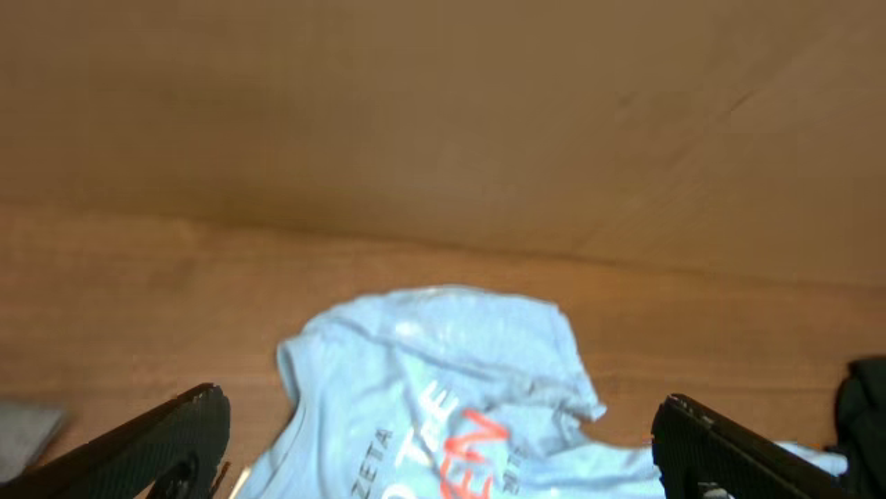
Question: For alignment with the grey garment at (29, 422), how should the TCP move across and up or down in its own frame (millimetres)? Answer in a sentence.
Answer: The alignment correction needed for the grey garment at (29, 422) in the gripper frame is 261 millimetres left and 147 millimetres down.

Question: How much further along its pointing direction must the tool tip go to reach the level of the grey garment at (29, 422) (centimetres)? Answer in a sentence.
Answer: The along-axis distance from the fingertips to the grey garment at (29, 422) works out to 13.3 centimetres.

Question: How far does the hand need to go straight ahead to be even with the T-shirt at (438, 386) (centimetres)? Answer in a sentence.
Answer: The axial distance from the jaws to the T-shirt at (438, 386) is 26.3 centimetres.

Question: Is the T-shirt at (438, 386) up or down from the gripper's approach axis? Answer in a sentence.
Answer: In the gripper's own frame, pointing straight at the T-shirt at (438, 386) requires the gripper to move down.

